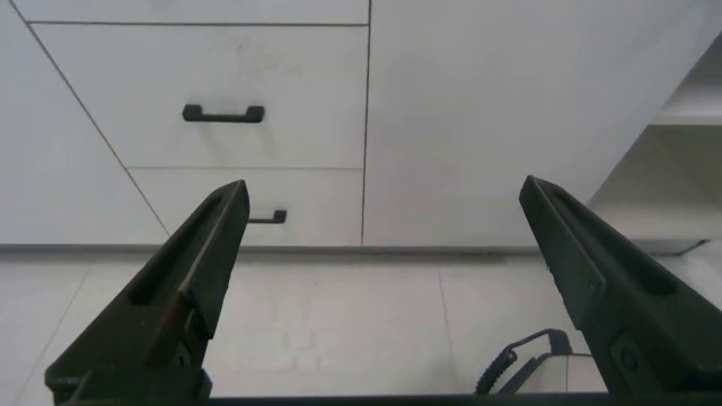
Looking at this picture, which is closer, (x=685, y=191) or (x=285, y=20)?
(x=285, y=20)

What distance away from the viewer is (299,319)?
741mm

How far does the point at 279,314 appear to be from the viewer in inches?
29.38

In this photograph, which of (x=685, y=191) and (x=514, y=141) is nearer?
(x=514, y=141)

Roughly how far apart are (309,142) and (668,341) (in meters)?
0.486

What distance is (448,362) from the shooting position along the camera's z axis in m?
0.700

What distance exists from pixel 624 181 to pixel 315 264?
0.726m

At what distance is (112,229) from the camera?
0.670 metres

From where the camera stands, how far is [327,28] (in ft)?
1.304

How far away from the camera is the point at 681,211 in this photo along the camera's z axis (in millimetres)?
790

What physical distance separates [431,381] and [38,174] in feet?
2.396

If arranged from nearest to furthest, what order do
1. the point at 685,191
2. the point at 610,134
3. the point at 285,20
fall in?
1. the point at 285,20
2. the point at 610,134
3. the point at 685,191

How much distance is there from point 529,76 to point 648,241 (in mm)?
614

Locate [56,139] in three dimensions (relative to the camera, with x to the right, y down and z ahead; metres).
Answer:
(-0.413, -0.094, 0.506)

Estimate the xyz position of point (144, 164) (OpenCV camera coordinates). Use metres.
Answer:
(-0.314, -0.064, 0.546)

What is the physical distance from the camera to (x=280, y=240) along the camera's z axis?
711 mm

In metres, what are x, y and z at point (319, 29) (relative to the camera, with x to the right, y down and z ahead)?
(-0.041, -0.192, 0.398)

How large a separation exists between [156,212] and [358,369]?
17.97 inches

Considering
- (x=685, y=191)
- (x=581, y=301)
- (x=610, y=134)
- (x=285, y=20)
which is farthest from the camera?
(x=685, y=191)

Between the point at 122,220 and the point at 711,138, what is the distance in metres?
1.303

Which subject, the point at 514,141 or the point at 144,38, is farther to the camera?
the point at 514,141

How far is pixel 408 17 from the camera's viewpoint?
0.390 metres

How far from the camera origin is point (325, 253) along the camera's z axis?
833 mm
